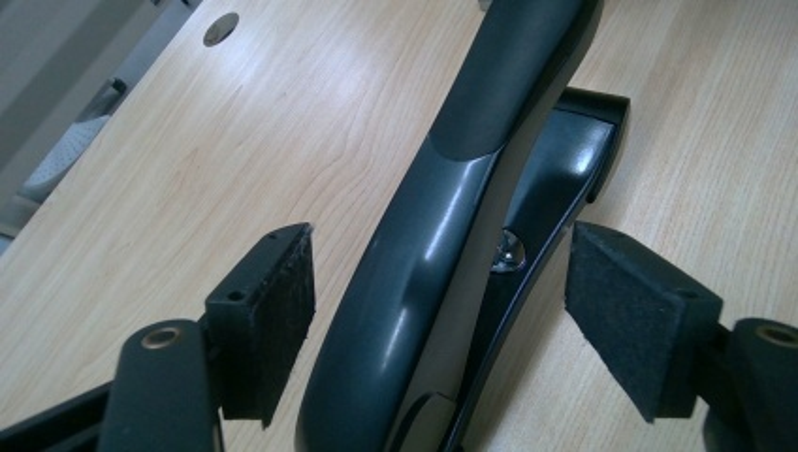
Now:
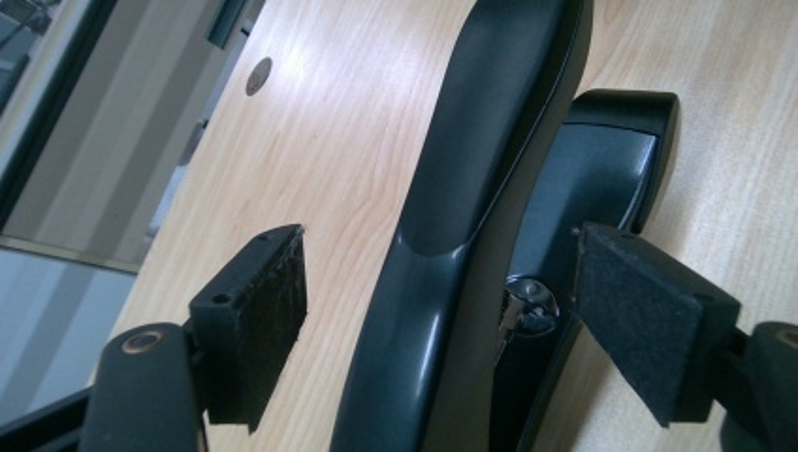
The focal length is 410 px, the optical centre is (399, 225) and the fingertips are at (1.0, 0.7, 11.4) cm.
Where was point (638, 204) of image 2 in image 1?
[595, 179]
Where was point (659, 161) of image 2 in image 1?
[615, 144]
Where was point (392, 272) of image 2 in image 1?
[417, 176]
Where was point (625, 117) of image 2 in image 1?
[591, 108]
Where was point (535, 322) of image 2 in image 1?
[501, 267]
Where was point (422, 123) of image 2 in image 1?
[403, 94]
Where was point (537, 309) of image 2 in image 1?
[505, 256]
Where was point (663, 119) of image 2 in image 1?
[620, 112]
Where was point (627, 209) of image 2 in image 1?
[585, 183]
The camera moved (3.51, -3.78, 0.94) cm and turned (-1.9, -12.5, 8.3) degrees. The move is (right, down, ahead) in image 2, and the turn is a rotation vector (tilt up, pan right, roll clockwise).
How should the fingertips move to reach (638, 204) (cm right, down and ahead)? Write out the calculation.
Same point in image 1: (595, 179)
Lens distortion: small
Corrected for the turn = (595, 179) rotated by (1.9, 12.5, -8.3) degrees = (709, 118)
Shift in y = 118 - 204 = -86 px
Pixels from centre = 118 - 225 = -107 px
Depth = (focal length * move down - pixels from centre * move ahead) / shift = (410 * (-3.78) - (-107) * 0.94) / (-86) = (-1549.8 - (-100.58)) / (-86) = -1449.22 / (-86) = 16.9 cm
Right of the camera = (x - centre x) * depth / focal length = (638 - 399) * 16.9 / 410 = 9.9 cm
Down from the camera = (y - centre y) * depth / focal length = (204 - 225) * 16.9 / 410 = -0.9 cm
Offset = (right, down, depth) - fingertips = (9.9, -0.9, 16.9) - (1.0, 0.7, 11.4) = (8.9, -1.6, 5.5) cm
Is that point where the fingertips would close? no
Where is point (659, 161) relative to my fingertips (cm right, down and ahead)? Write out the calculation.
Same point in image 1: (615, 144)
Lens distortion: small
Corrected for the turn = (615, 144) rotated by (1.9, 12.5, -8.3) degrees = (730, 73)
Shift in y = 73 - 161 = -88 px
Pixels from centre = 73 - 225 = -152 px
Depth = (focal length * move down - pixels from centre * move ahead) / shift = (410 * (-3.78) - (-152) * 0.94) / (-88) = (-1549.8 - (-142.88)) / (-88) = -1406.92 / (-88) = 16.0 cm
Right of the camera = (x - centre x) * depth / focal length = (659 - 399) * 16.0 / 410 = 10.1 cm
Down from the camera = (y - centre y) * depth / focal length = (161 - 225) * 16.0 / 410 = -2.5 cm
Offset = (right, down, depth) - fingertips = (10.1, -2.5, 16.0) - (1.0, 0.7, 11.4) = (9.1, -3.2, 4.6) cm
Is that point where the fingertips would close? no
